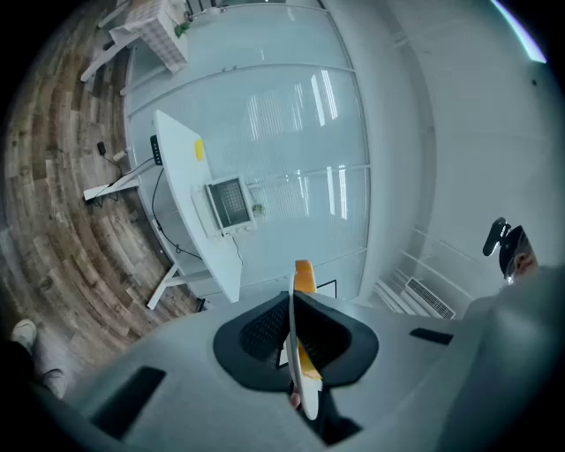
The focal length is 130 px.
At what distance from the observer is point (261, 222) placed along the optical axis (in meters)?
1.305

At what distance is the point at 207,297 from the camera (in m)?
1.516

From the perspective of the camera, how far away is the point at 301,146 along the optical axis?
3.679 ft

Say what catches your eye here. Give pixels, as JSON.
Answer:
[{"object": "plate", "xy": [305, 380]}]

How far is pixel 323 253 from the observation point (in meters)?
1.642

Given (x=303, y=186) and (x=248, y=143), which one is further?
(x=303, y=186)

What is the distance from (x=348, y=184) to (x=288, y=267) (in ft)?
3.921

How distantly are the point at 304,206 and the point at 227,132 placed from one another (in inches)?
38.70

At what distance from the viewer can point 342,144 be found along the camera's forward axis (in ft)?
3.918

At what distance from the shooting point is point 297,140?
3.581 feet

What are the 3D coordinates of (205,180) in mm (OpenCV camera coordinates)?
(-610, -341, 879)

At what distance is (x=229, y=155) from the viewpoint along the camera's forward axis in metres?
1.008

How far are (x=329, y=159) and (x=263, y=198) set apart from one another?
768 millimetres

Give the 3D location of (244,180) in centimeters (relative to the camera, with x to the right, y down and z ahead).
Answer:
(-37.2, -40.5, 112.2)

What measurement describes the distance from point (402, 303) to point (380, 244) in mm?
1311

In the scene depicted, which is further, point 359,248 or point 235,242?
point 359,248

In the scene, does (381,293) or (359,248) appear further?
(381,293)

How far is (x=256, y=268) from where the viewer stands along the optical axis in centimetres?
149.4
